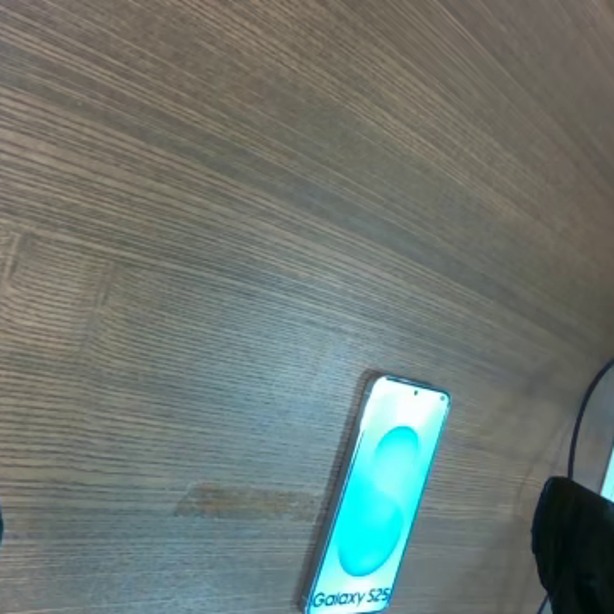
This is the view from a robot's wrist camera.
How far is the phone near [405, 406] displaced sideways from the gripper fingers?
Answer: 7.6 centimeters right
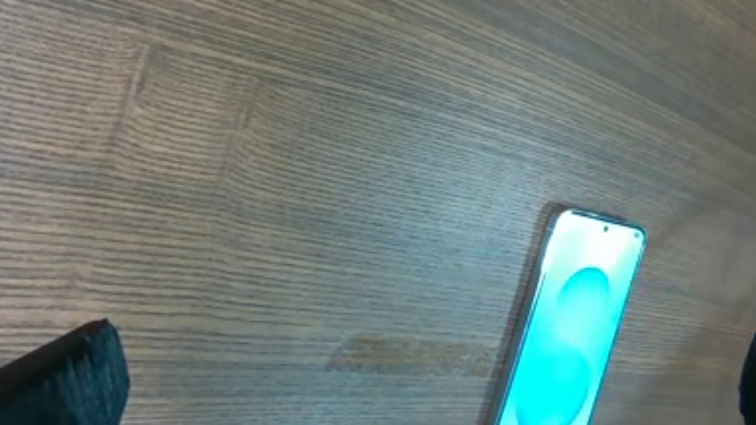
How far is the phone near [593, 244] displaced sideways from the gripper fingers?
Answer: 7.6 centimeters right
